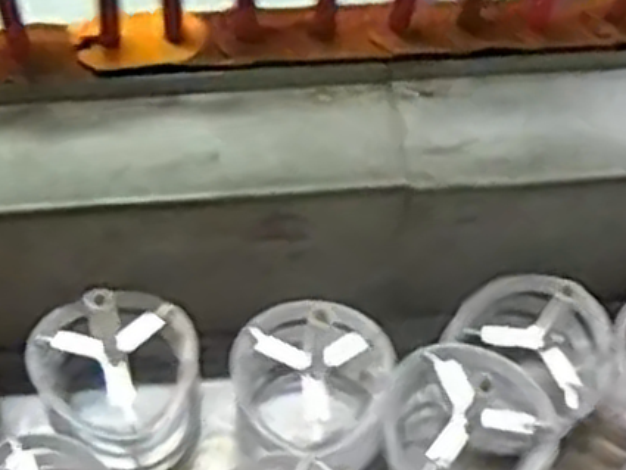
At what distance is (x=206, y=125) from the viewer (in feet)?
2.414

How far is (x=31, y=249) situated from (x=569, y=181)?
379 millimetres

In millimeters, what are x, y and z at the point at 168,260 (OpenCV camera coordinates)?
(-103, 18, 758)

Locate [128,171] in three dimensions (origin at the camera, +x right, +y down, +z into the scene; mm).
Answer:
(-122, -41, 712)

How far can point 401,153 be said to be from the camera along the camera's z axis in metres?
0.753

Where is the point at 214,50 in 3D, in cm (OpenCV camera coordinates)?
(-6.9, -12.8, 76.2)

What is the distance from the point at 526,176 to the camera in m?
0.757

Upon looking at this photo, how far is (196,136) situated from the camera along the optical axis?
724 mm

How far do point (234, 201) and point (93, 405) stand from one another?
23.2 centimetres

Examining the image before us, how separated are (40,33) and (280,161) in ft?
0.629

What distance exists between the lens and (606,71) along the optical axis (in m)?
0.798

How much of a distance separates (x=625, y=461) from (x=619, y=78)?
30.3 centimetres

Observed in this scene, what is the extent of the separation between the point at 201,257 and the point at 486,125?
0.223 m

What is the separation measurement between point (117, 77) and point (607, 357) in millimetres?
419

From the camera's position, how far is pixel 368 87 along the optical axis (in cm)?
77.6

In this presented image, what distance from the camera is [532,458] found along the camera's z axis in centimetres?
75.6

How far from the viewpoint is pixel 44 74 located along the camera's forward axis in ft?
2.454

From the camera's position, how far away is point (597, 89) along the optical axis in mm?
792

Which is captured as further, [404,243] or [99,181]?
[404,243]
